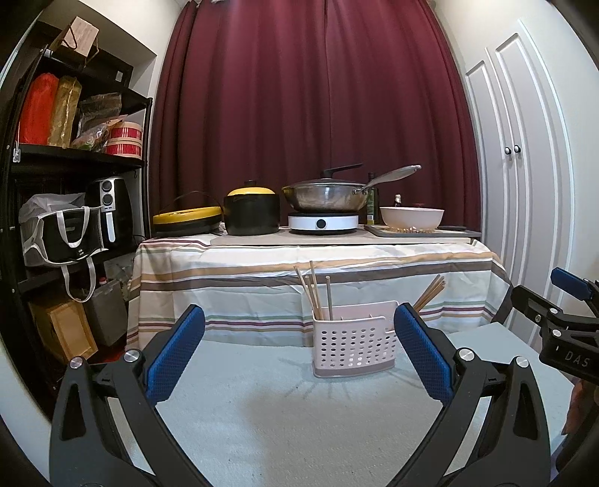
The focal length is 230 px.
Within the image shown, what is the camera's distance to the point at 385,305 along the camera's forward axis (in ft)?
1.538

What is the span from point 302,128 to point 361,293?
0.875m

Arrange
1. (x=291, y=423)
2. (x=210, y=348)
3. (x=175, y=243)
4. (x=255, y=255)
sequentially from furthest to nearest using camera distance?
(x=175, y=243) > (x=255, y=255) > (x=210, y=348) > (x=291, y=423)

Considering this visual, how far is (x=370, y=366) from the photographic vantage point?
42.8cm

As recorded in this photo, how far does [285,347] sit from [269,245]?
30.9 centimetres

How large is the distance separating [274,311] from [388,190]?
0.808m

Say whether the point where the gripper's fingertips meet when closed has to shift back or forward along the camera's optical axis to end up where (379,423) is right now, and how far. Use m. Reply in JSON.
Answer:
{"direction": "forward", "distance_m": 0.156}

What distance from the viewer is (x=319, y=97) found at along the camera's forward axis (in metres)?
1.012

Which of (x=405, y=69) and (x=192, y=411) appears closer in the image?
(x=192, y=411)

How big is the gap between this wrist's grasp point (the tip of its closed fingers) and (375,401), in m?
0.368

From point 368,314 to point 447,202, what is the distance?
0.857 m

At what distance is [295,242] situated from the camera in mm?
702

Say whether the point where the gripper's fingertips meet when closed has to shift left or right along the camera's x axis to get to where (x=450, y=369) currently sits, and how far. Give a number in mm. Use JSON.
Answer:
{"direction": "right", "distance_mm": 55}

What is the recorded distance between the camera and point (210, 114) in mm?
1056

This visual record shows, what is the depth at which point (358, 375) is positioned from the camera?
1.395ft

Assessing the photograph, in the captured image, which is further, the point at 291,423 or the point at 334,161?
the point at 334,161

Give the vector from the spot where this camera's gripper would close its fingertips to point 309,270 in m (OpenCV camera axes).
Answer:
(0.027, 0.041, 0.488)

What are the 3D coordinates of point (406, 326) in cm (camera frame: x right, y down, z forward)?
(5.2, 4.1, 9.8)

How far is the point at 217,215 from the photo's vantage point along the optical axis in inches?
34.04

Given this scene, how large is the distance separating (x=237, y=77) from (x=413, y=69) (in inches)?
39.16

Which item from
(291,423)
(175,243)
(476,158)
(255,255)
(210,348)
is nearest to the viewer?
(291,423)

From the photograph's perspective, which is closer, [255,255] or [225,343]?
[225,343]

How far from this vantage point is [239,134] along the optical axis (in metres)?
1.085

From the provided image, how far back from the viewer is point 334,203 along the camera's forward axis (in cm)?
71.4

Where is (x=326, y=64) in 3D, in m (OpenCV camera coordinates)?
(0.140, -0.922, 0.932)

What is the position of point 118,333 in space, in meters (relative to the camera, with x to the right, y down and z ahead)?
(-0.721, 0.365, 0.655)

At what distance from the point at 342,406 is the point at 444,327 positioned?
1.543 ft
